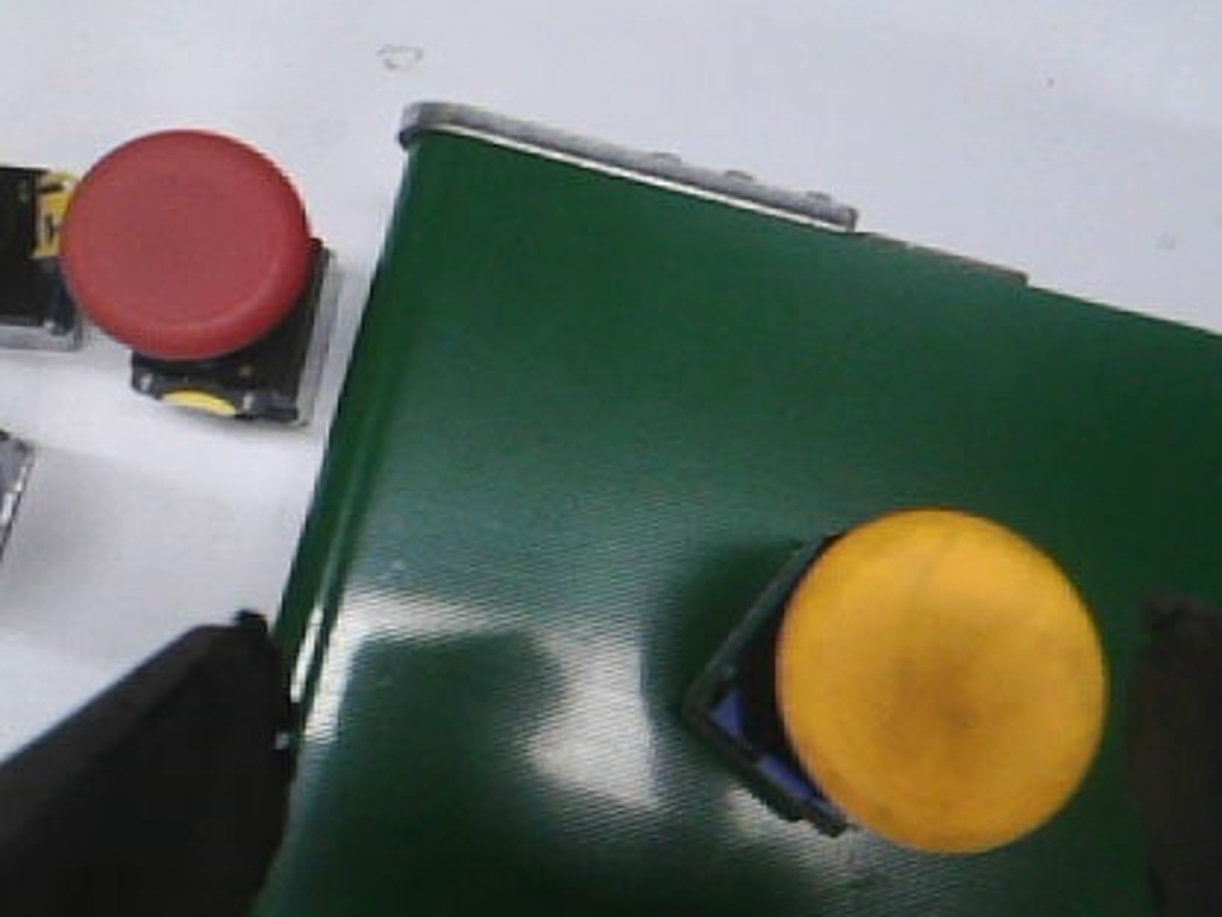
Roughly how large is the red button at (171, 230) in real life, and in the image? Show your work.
True size ≈ 3.8 cm
Edge pixels: (101, 160), (269, 328)
Size in the image = √((269 − 101)² + (328 − 160)²) = 238 px
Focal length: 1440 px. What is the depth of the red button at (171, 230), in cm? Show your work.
Distance from the camera = focal length × true size ÷ size in the image = 1440 × 3.8 ÷ 238 = 23.0 cm
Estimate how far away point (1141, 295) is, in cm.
33.3
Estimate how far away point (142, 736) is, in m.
0.093
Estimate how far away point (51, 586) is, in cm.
28.8
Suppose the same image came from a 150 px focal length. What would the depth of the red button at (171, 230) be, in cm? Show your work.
Distance from the camera = focal length × true size ÷ size in the image = 150 × 3.8 ÷ 238 = 2.4 cm
